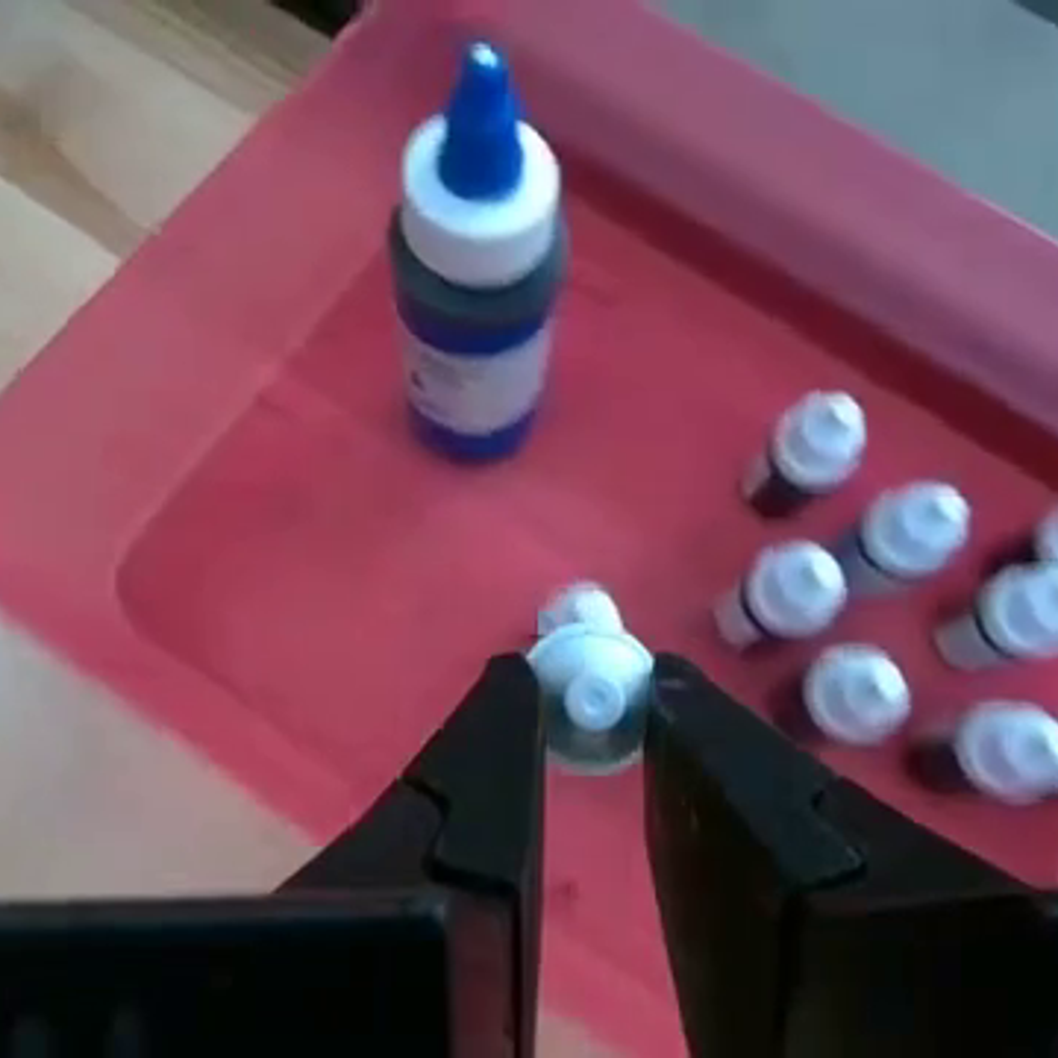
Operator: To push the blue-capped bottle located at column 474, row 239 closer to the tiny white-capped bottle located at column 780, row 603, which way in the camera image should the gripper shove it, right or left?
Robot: right
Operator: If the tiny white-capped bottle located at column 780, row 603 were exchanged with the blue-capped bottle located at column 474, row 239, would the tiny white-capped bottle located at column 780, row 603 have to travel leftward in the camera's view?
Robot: yes
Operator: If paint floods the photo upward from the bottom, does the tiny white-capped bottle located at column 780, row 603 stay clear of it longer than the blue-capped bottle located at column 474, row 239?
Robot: no
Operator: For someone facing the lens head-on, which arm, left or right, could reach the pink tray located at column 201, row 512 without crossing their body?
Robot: right
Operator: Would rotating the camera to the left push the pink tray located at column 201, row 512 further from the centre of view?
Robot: no
